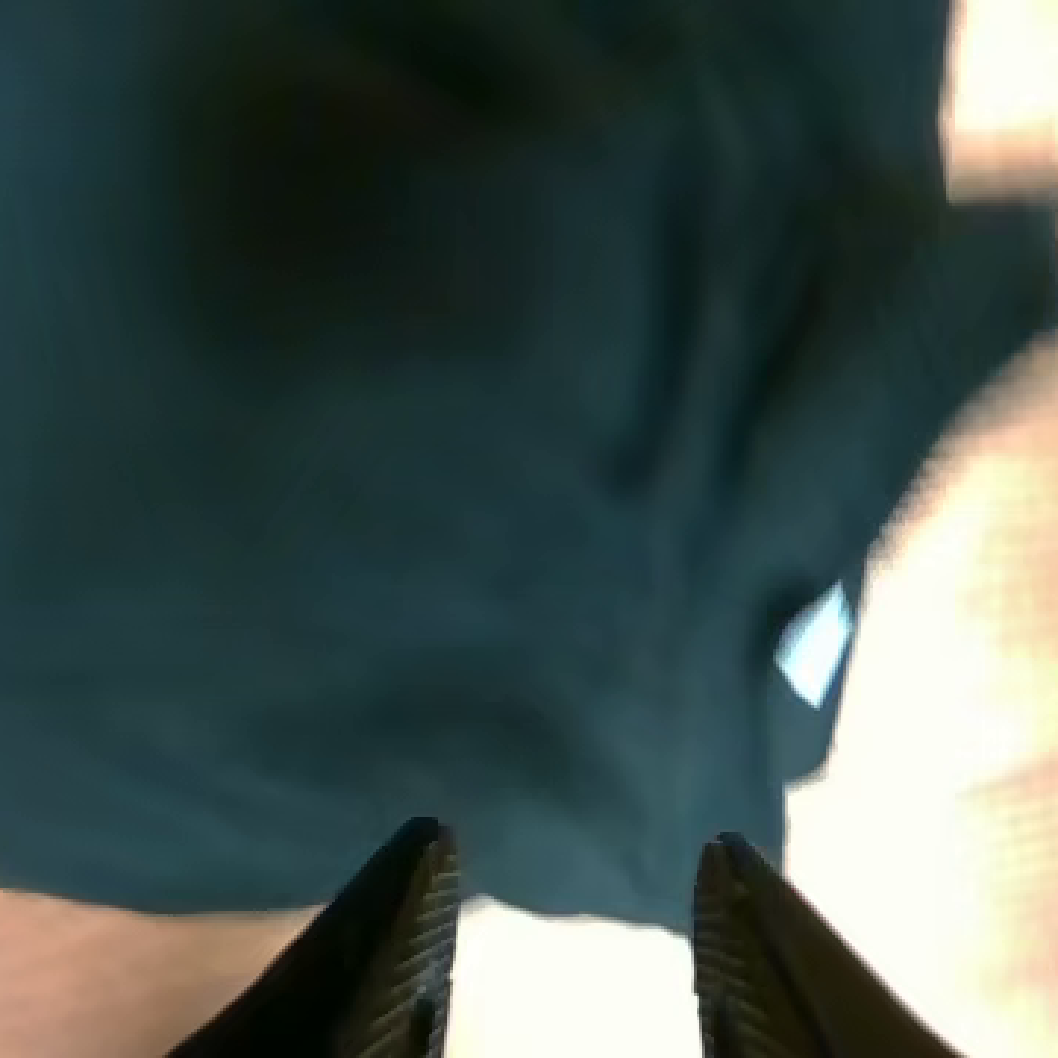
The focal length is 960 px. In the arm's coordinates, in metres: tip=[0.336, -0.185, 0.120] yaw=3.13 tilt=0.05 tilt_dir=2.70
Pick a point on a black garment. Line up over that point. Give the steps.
Black garment: at (365, 415)
Where the gripper would land: (552, 420)
Error right in the picture ≈ -0.040 m
Error up in the picture ≈ 0.001 m
Picture right, in the arm's axes = (cos(yaw), sin(yaw)) = (cos(3.13), sin(3.13)) = (-1.000, 0.012)
Picture up, in the arm's axes = (-sin(yaw), cos(yaw)) = (-0.012, -1.000)
Move = error right × picture right + error up × picture up = -0.040 × (-1.000, 0.012) + 0.001 × (-0.012, -1.000) = (0.040, -0.001) m
Goal = tip + move = (0.336, -0.185) + (0.040, -0.001) = (0.376, -0.186) m
Length of the move = √(0.040² + (-0.001)²) = 0.040 m
Lined up already (within 0.02 m)? 0.040 ≥ 0.02, so no
